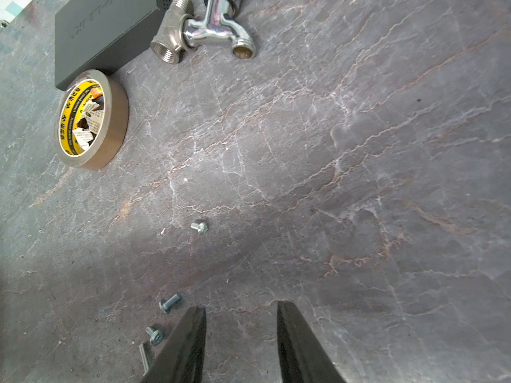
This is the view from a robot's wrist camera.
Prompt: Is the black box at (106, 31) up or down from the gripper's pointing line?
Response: up

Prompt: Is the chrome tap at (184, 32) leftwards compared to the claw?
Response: yes

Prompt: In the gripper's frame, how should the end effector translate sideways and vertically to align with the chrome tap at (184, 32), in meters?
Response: 0.051m left, then 0.117m up

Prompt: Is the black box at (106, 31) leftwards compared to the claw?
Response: yes

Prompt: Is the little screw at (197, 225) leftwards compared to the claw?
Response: yes

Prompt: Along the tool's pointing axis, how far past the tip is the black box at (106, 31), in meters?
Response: 0.221m

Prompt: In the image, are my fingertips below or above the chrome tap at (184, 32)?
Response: below

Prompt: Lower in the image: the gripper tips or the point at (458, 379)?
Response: the point at (458, 379)

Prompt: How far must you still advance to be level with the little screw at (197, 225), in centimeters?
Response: 8.9cm

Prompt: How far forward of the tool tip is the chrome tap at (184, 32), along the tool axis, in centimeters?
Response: 16.9cm

